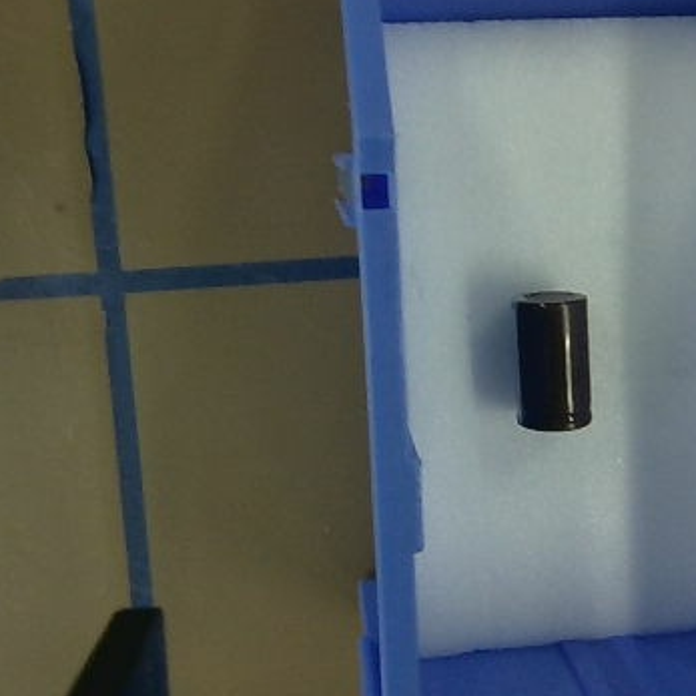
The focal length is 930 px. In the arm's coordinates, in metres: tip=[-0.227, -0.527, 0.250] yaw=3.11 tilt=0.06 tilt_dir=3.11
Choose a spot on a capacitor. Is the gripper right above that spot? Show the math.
Capacitor: pixel (552, 319)
Spot straight below the gripper: (386, 427)
Error right in the image ≈ 0.073 m
Error up in the image ≈ 0.020 m
Image right, in the arm's axes = (cos(yaw), sin(yaw)) = (cos(3.11), sin(3.11)) = (-1.000, 0.032)
Image up, in the arm's axes = (-sin(yaw), cos(yaw)) = (-0.032, -1.000)
Move = error right * image right + error up * image up = 0.073 * (-1.000, 0.032) + 0.020 * (-0.032, -1.000) = (-0.074, -0.018) m
Target = tip + move = (-0.227, -0.527) + (-0.074, -0.018) = (-0.301, -0.545) m
Length of the move = sqrt((-0.074)^2 + (-0.018)^2) = 0.076 m
Lined up (within 0.02 m)? 0.076 >= 0.02, so no
